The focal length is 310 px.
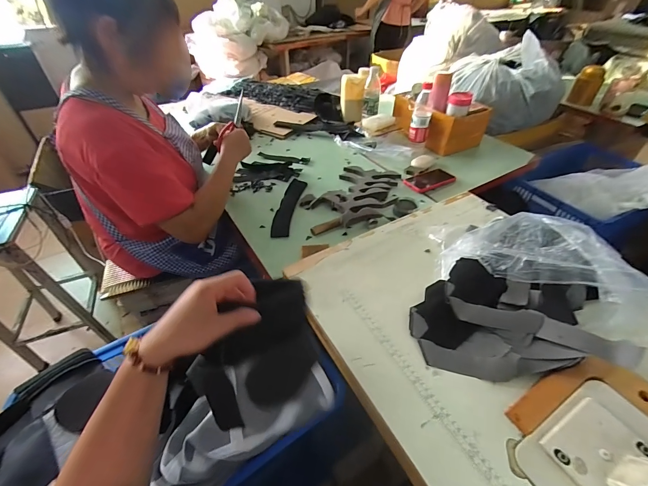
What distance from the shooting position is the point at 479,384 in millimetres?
458

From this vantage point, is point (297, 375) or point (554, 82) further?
point (554, 82)

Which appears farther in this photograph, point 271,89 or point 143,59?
point 271,89

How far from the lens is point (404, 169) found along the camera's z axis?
1002mm

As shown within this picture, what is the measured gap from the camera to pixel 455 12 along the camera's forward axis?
1530 millimetres

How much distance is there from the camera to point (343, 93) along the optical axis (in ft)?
4.132

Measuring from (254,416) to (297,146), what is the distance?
937 mm

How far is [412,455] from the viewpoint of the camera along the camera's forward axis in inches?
15.39

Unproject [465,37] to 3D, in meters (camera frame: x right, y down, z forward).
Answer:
(0.668, -0.975, 1.450)

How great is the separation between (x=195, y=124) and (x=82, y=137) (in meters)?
0.696

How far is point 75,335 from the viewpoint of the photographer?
1.277 meters

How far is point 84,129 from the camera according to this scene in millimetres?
615

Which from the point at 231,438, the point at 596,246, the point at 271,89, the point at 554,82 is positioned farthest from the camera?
the point at 271,89

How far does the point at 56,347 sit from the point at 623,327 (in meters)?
1.717

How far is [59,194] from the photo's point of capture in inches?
48.29

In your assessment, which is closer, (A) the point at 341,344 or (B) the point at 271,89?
(A) the point at 341,344

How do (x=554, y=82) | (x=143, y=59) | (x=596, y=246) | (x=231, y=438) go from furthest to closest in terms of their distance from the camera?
1. (x=554, y=82)
2. (x=143, y=59)
3. (x=596, y=246)
4. (x=231, y=438)

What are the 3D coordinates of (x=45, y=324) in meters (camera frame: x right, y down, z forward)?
(-1.231, 0.359, 1.353)

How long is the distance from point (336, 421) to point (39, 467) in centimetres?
67.0

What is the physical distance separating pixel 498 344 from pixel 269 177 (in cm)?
79.4

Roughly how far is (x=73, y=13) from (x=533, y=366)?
103.4cm

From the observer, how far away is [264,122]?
1313 millimetres

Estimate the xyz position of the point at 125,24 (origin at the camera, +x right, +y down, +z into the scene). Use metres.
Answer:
(-0.437, -0.479, 0.673)
